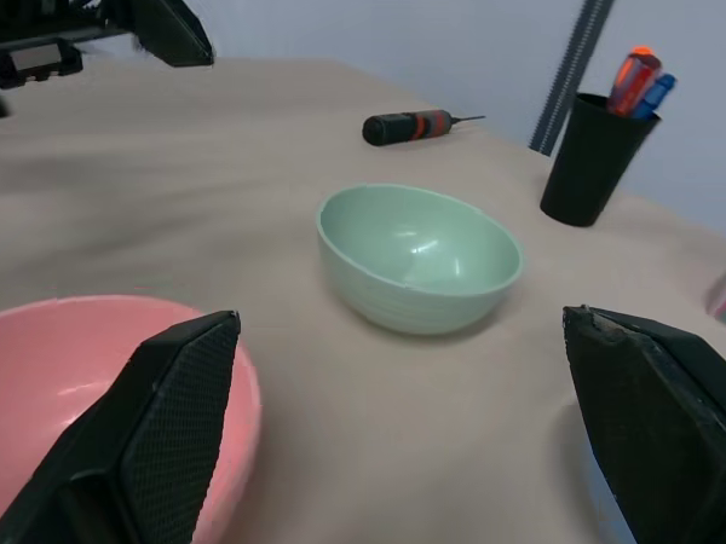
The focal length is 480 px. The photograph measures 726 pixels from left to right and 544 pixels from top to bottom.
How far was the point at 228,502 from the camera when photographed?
6.12 inches

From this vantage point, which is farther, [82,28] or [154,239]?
[154,239]

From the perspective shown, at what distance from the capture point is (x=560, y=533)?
0.701 feet

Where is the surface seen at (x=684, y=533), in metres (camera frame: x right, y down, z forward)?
(0.042, 0.034, 0.063)

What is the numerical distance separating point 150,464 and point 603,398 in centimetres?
7.3

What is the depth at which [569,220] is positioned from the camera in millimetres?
488

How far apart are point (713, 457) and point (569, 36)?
89.2cm

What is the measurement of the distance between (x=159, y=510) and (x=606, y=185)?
48.9 centimetres

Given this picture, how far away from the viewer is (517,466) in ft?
0.787

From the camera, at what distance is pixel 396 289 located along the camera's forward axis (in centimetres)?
25.8

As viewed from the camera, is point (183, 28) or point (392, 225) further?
point (392, 225)

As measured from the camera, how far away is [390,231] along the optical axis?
1.181 ft

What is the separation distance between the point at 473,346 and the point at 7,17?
0.940ft

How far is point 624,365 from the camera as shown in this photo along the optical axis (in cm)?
7.6

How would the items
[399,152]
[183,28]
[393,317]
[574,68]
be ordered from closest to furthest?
[183,28] → [393,317] → [399,152] → [574,68]

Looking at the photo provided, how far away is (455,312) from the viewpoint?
27.3 centimetres

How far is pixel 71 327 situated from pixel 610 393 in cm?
19.9

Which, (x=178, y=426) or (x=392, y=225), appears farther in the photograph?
(x=392, y=225)

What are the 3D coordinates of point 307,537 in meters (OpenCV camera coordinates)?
(-0.022, 0.105, 0.189)

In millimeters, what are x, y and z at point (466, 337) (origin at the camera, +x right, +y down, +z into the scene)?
(67, 43, 312)

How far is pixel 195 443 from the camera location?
76mm

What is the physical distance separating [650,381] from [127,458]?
7.2cm

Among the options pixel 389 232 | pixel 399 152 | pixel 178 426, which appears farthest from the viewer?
pixel 399 152
